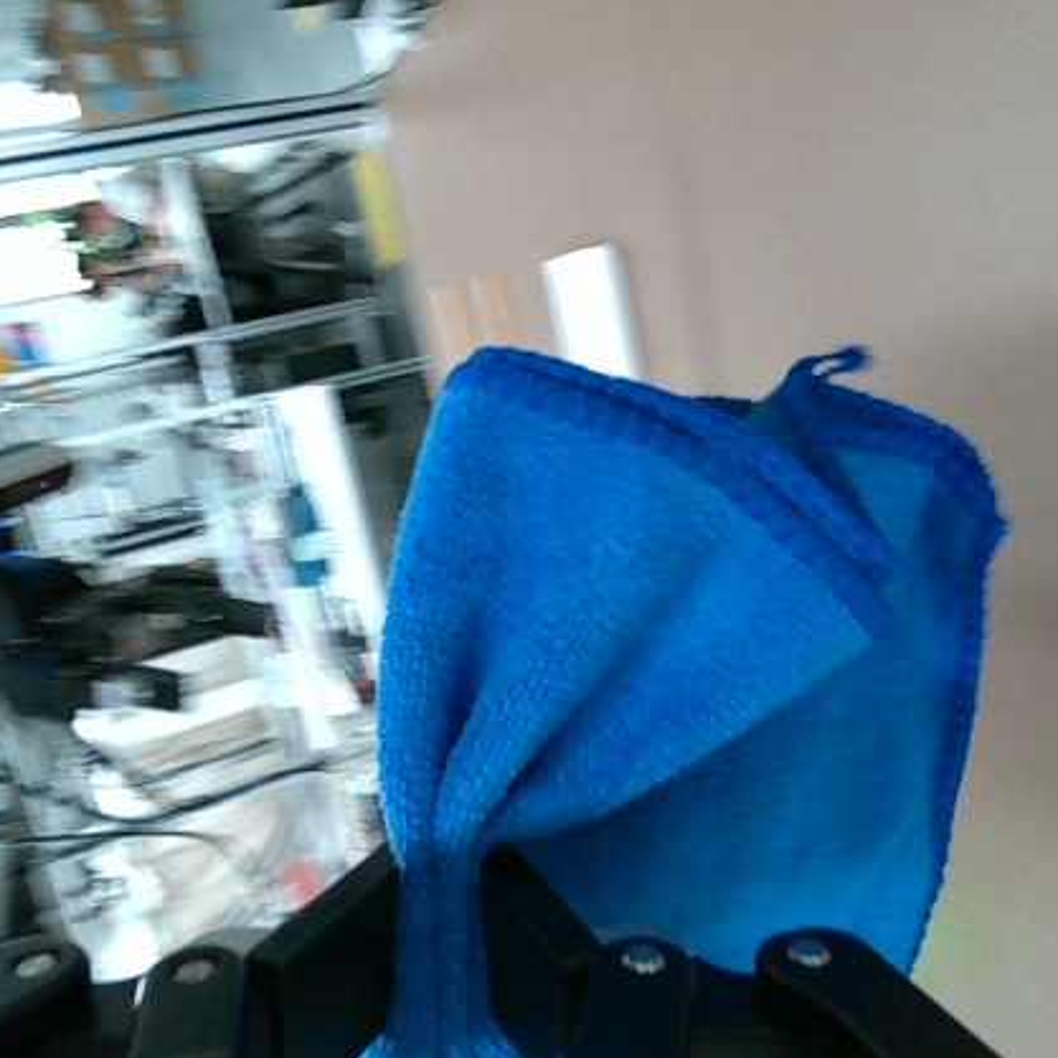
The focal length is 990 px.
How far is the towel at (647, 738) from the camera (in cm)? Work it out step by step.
Physical size ≈ 8.9 cm
Edges: (379, 723), (965, 757)
Size in the image = √((965 − 379)² + (757 − 723)²) = 587 px
Depth = focal length × physical size / size in the image = 990 × 8.9 / 587 = 15.0 cm
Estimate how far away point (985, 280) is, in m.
0.516
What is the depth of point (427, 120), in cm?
121.3
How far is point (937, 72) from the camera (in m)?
0.508
